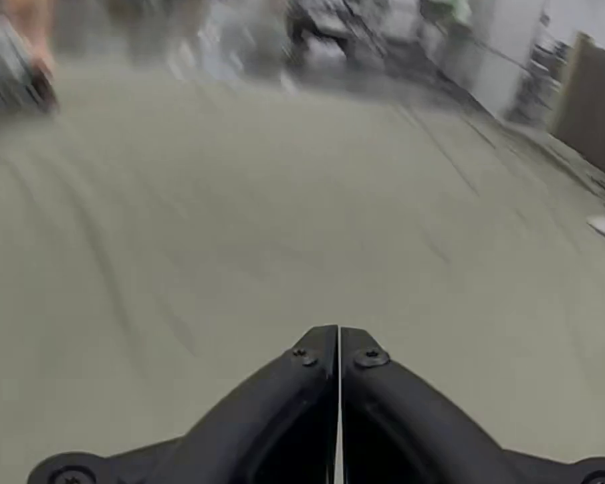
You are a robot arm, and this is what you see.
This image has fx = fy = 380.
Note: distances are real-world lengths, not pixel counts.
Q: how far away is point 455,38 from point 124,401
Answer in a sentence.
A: I'd say 4.353 m.
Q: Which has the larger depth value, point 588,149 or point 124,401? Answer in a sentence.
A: That would be point 588,149.
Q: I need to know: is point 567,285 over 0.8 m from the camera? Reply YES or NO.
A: NO
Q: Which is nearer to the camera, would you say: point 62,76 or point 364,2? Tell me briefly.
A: Point 62,76, I think.
